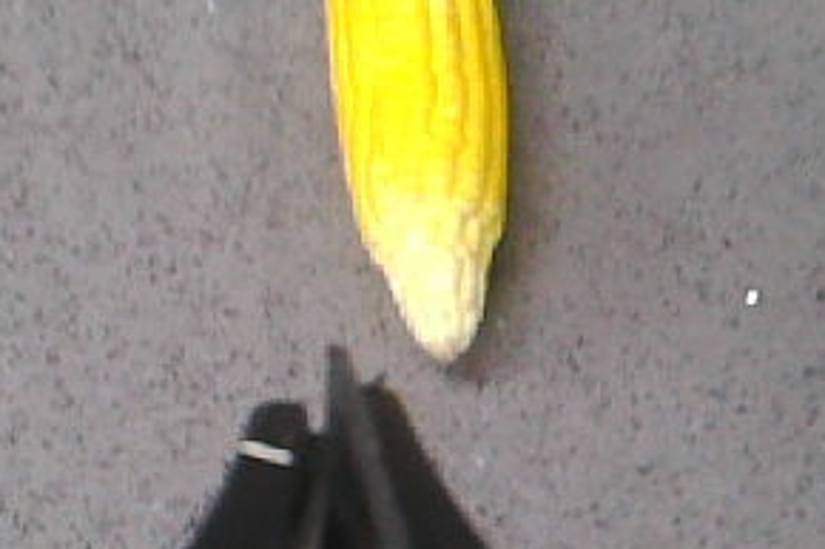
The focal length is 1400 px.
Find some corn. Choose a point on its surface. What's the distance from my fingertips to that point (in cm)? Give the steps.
Where the fingertips would meet: at (343, 505), depth ≈ 11.7 cm
Corn: at (413, 24), depth ≈ 37.8 cm
Ahead = object depth − fingertip depth = 37.8 − 11.7 = 26.1 cm
Right of the fingertips ≈ 2.6 cm
Down from the fingertips ≈ -5.8 cm
Straight-line distance = √(ahead² + right² + down²) = √(26.1² + 2.6² + (-5.8)²) = 26.9 cm
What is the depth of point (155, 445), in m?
0.34
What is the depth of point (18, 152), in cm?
41.2
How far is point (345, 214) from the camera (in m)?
0.39
